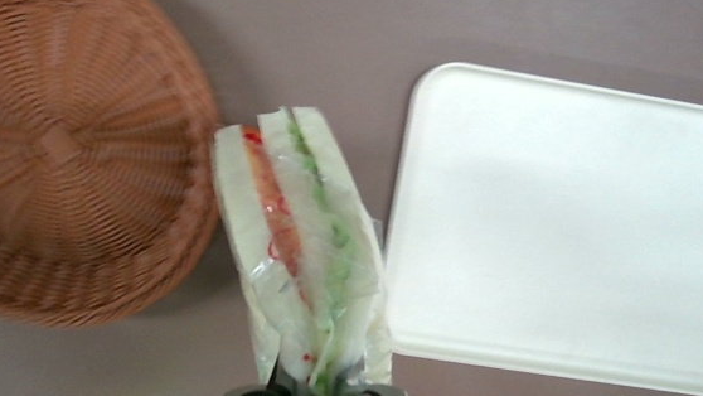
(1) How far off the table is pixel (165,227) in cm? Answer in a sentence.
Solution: It's 2.0 cm up.
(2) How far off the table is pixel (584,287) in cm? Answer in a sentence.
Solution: It's 0.0 cm up.
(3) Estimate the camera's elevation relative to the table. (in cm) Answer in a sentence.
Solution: The camera is at 40.9 cm.
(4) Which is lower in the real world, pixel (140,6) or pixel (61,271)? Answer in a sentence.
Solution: It's pixel (61,271).
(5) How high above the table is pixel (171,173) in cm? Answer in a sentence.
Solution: Its height is 1.7 cm.
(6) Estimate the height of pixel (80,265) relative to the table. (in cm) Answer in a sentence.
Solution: It's 1.6 cm up.
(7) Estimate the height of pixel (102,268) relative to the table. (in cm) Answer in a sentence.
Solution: It's 1.9 cm up.
